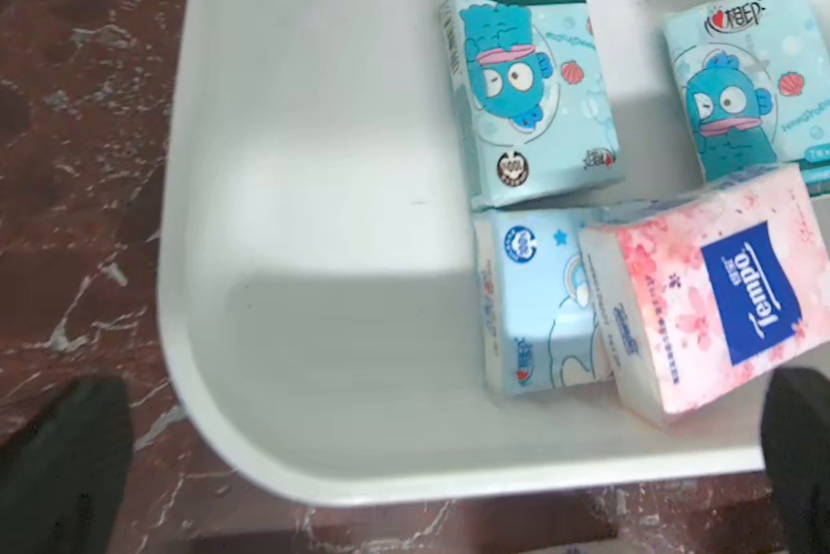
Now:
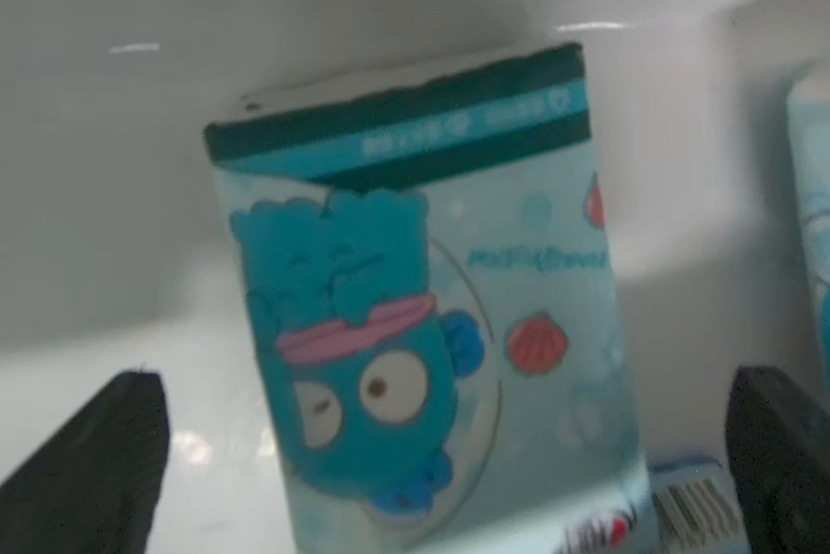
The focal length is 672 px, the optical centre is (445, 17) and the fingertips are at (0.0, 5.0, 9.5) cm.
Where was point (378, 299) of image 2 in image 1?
[514, 43]
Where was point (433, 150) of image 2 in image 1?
out of view
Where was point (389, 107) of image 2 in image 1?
out of view
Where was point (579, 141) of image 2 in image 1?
[583, 2]
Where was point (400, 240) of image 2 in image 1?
[522, 23]
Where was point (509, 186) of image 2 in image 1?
[559, 12]
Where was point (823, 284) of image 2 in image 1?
[684, 88]
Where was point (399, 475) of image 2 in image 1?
[523, 112]
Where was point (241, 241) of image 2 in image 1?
[464, 19]
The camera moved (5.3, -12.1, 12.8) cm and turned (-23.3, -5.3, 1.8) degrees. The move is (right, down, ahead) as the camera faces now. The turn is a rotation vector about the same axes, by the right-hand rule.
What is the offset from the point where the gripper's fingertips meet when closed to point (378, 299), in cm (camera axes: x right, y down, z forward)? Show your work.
Match in image 1: (514, 43)
Lens distortion: small
With the camera's turn undone = (514, 43) rotated by (23.3, 5.3, -1.8) degrees = (582, -248)
Disparity in y = -248 - 299 = -547 px
Pixels from centre = -248 - 17 = -265 px
Depth = (focal length * move down - pixels from centre * move ahead) / disparity = (672 * (-12.1) - (-265) * 12.8) / (-547) = (-8131.2 - (-3392)) / (-547) = -4739.2 / (-547) = 8.7 cm
Right of the camera ~ -0.9 cm
Down from the camera ~ 3.4 cm
From the fingertips = (right, down, depth) - fingertips = (-0.9, 3.4, 8.7) - (0.0, 5.0, 9.5) = (-0.9, -1.6, -0.8) cm
Would the fingertips close on that exact spot? no
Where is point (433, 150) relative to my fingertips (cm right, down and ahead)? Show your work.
Match in image 1: out of view, so can't triangulate
Depth by eye ~ 8.9 cm
Right of the camera ~ -0.2 cm
Down from the camera ~ 1.6 cm
From the fingertips = (right, down, depth) - fingertips = (-0.2, 1.6, 8.9) - (0.0, 5.0, 9.5) = (-0.2, -3.4, -0.6) cm
Would the fingertips close on that exact spot? no
